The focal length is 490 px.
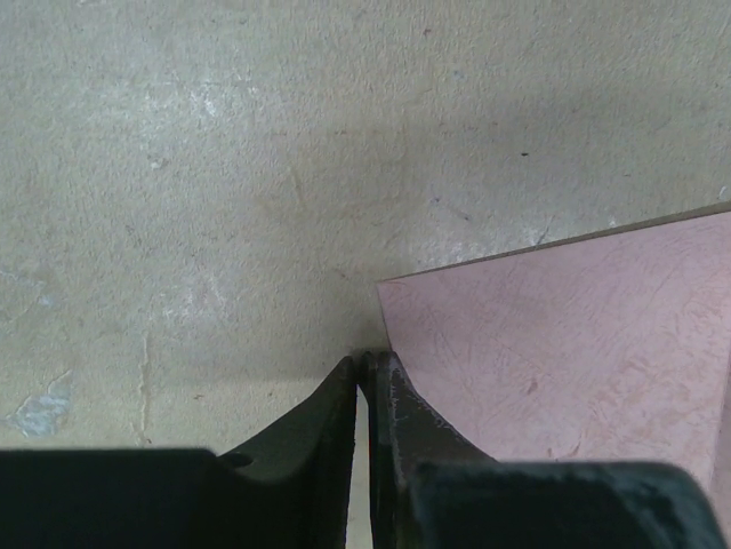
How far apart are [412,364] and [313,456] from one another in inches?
3.21

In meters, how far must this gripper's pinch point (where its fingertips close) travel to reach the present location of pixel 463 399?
0.035

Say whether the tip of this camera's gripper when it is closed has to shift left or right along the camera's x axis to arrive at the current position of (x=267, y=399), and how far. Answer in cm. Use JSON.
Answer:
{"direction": "left", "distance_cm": 3.2}

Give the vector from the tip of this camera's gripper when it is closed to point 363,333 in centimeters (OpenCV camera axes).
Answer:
(-0.2, -0.8, -0.2)

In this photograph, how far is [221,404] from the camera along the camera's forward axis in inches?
6.09

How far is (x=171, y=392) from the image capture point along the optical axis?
5.99 inches

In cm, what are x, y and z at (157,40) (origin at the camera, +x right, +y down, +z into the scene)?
(-4.6, -5.2, 11.2)

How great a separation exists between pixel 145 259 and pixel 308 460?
0.086 meters

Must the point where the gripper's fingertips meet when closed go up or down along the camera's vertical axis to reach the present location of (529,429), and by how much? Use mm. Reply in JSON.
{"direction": "down", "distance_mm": 28}

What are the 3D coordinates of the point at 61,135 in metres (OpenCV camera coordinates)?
(-0.072, -0.033, 0.120)

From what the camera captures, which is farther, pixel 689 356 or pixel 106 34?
pixel 689 356

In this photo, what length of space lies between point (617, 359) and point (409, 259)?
7.8cm

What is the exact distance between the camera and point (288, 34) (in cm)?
11.3

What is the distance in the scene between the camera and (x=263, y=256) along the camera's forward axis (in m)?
0.135

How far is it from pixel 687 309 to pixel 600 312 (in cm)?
2.9

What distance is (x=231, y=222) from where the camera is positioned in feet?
0.428

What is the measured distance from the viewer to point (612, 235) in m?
0.136

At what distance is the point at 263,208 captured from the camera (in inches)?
5.09

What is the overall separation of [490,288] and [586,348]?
0.041 meters

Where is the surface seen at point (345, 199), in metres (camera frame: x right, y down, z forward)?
(-0.005, -0.019, 0.129)

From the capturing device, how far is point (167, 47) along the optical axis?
0.113 meters

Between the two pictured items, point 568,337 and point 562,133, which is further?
point 568,337

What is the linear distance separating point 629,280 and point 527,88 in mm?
66

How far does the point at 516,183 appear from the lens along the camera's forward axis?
0.424 ft

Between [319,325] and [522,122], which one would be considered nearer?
[522,122]
